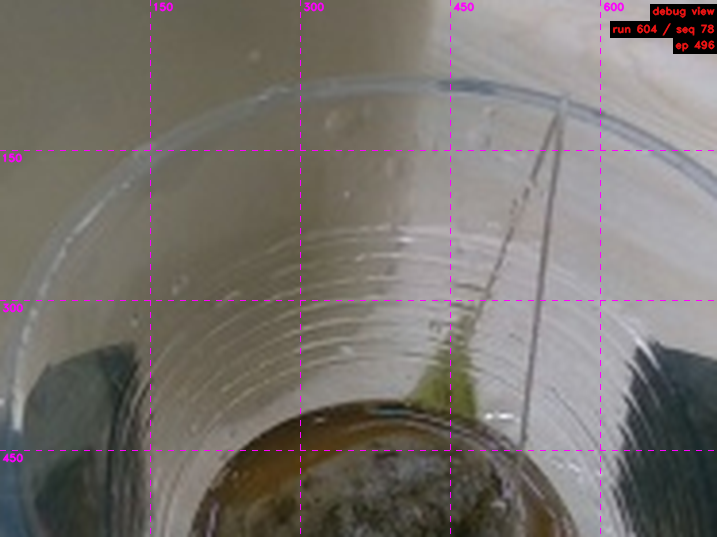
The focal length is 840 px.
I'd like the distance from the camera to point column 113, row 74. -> About 9.1 cm
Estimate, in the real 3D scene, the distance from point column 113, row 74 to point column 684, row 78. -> About 19.3 cm
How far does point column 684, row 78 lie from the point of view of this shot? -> About 24.1 cm
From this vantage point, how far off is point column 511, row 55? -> About 24.6 cm
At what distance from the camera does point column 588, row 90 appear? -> About 23.7 cm
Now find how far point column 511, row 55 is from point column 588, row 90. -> About 2.4 cm
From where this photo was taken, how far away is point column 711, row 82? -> About 24.1 cm
